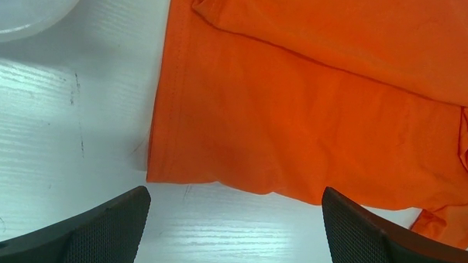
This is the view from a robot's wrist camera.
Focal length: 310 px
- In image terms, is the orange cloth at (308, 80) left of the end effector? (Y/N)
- N.
